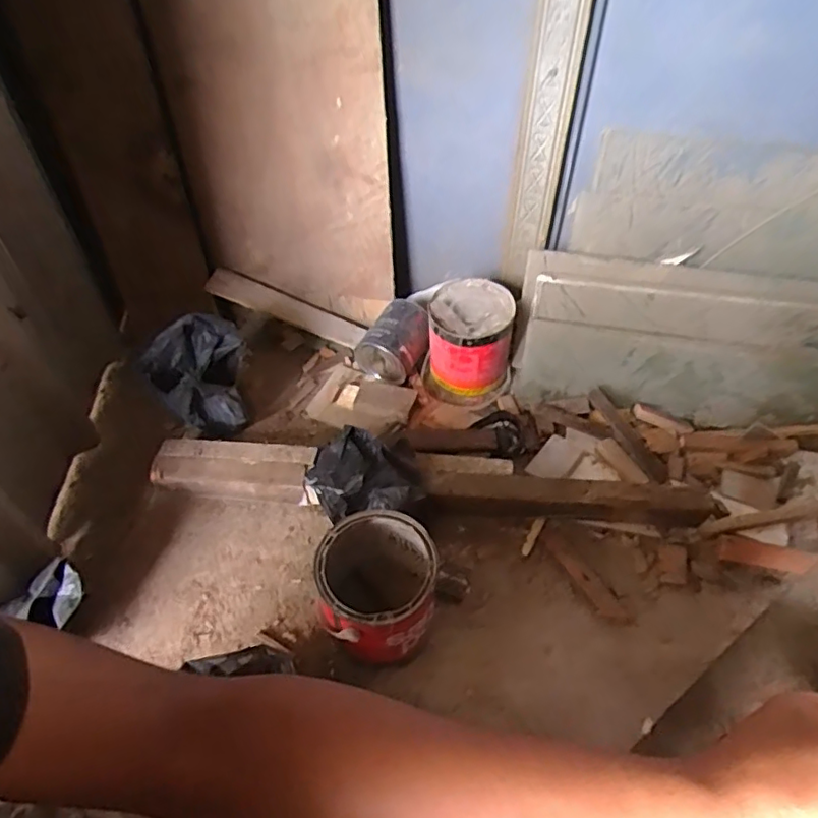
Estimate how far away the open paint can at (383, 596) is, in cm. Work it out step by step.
Endpoints: (375, 509), (375, 664)
True size ≈ 20.5 cm
Apparent size = 664 - 509 = 155 px
Focal length ≈ 590 px
Depth = focal length * true size / apparent size = 590 * 20.5 / 155 = 78.0 cm
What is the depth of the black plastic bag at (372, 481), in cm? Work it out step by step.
Endpoints: (304, 475), (422, 475)
True size ≈ 17.3 cm
Apparent size = 422 - 304 = 118 px
Depth = focal length * true size / apparent size = 590 * 17.3 / 118 = 86.5 cm
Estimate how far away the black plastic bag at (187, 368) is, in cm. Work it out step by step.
Endpoints: (202, 313), (203, 437)
True size ≈ 20.6 cm
Apparent size = sqrt((203 - 202)^2 + (437 - 313)^2) = 124 px
Depth = focal length * true size / apparent size = 590 * 20.6 / 124 = 98.0 cm
